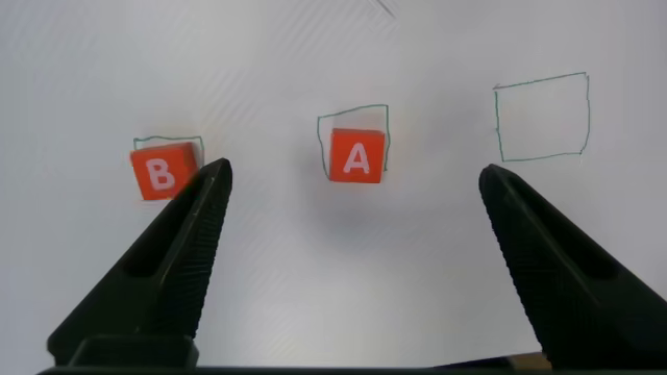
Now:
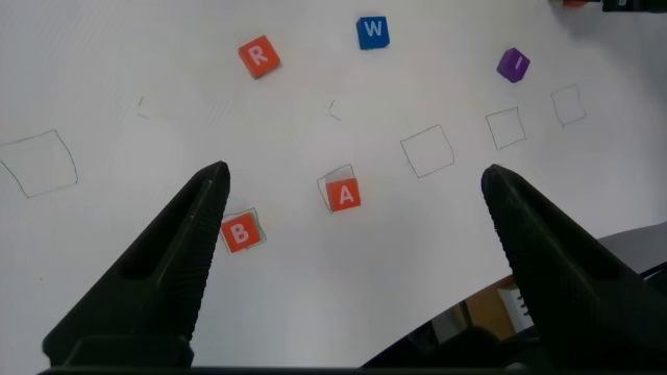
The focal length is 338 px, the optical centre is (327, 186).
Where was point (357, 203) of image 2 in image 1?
[375, 179]
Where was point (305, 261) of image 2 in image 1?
[268, 241]
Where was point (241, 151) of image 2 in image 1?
[192, 32]
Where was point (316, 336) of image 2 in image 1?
[261, 341]
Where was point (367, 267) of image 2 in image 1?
[364, 274]
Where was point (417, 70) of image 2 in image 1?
out of view
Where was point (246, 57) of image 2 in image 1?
out of view
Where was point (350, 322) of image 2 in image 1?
[315, 338]
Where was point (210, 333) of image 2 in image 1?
hidden
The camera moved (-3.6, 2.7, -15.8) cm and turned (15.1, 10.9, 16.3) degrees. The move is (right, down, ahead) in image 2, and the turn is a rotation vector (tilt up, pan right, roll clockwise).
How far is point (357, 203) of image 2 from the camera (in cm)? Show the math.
Match in image 1: (375, 179)
Lens distortion: small
Corrected for the turn = (375, 179) rotated by (-15.1, -10.9, -16.3) degrees = (320, 264)
Parallax in y = 264 - 203 = 61 px
Pixels from centre = 264 - 186 = 78 px
Depth = (focal length * move down - pixels from centre * move ahead) / parallax = (338 * 2.7 - 78 * (-15.8)) / 61 = (912.6 - (-1232.4)) / 61 = 2145 / 61 = 35.2 cm
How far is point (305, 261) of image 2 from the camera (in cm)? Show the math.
Match in image 1: (268, 241)
Lens distortion: small
Corrected for the turn = (268, 241) rotated by (-15.1, -10.9, -16.3) degrees = (225, 371)
Parallax in y = 371 - 261 = 110 px
Pixels from centre = 371 - 186 = 185 px
Depth = (focal length * move down - pixels from centre * move ahead) / parallax = (338 * 2.7 - 185 * (-15.8)) / 110 = (912.6 - (-2923)) / 110 = 3835.6 / 110 = 34.9 cm
